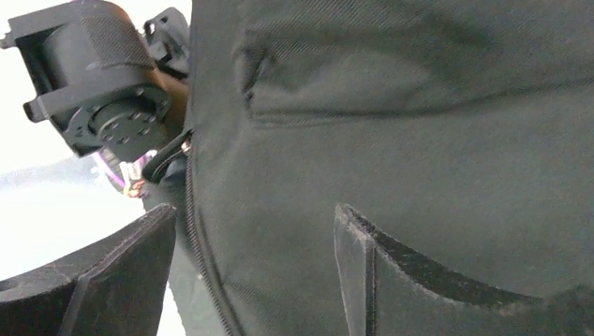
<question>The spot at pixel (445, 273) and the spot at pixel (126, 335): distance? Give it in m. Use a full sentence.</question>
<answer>The straight-line distance between the spot at pixel (445, 273) and the spot at pixel (126, 335) is 0.075m.</answer>
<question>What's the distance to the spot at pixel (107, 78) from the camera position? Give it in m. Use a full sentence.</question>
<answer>From where the picture was taken, the spot at pixel (107, 78) is about 0.209m away.</answer>
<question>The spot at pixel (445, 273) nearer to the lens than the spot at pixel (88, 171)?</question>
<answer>Yes.</answer>
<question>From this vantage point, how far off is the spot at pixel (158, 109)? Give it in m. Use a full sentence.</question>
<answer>The scene depth at the spot at pixel (158, 109) is 0.241m.</answer>
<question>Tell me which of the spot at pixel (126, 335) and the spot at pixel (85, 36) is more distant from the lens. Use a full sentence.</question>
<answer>Between the spot at pixel (126, 335) and the spot at pixel (85, 36), the one lying at greater depth is the spot at pixel (85, 36).</answer>
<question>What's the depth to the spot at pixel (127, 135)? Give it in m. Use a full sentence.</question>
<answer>Looking through the camera, the spot at pixel (127, 135) is about 0.240m away.</answer>
